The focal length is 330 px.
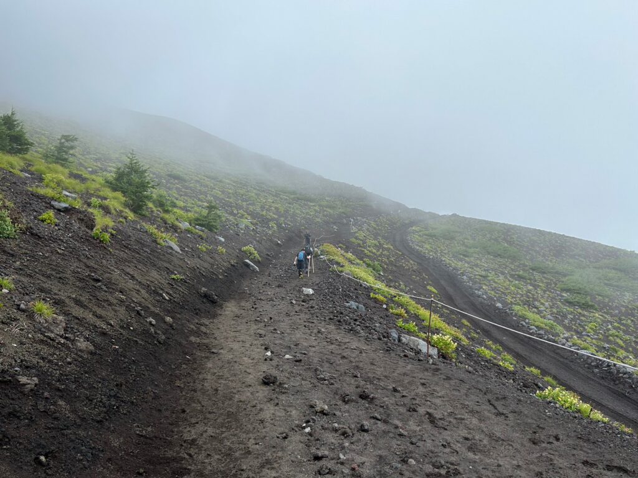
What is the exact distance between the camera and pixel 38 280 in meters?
7.10

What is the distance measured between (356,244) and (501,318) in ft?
54.2

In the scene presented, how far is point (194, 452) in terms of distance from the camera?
5.23m

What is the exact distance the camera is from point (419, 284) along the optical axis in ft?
87.6

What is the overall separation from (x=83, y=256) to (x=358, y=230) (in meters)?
39.2

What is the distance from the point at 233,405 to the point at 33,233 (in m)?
7.30

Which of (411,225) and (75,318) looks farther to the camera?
(411,225)

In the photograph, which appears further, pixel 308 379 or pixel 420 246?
pixel 420 246

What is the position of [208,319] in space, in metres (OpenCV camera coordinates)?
(-3.79, 2.77, 11.16)

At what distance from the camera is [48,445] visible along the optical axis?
418 cm

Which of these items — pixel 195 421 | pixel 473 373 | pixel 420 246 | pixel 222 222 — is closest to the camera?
pixel 195 421

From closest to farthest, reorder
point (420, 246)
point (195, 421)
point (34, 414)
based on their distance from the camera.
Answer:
1. point (34, 414)
2. point (195, 421)
3. point (420, 246)

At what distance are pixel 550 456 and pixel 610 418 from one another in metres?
7.75

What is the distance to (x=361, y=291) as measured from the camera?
1691cm

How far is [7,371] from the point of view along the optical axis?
15.3 feet

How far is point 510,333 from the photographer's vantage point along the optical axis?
19.8 metres

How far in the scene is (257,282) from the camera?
17.6m

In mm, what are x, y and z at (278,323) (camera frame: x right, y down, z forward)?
(-1473, 3070, 11750)

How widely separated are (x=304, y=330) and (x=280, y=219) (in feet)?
98.0

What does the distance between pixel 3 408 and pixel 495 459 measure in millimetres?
7646

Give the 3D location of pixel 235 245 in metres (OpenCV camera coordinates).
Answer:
(-5.72, 0.45, 22.39)

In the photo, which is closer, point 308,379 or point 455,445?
point 455,445

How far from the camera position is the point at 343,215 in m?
60.2
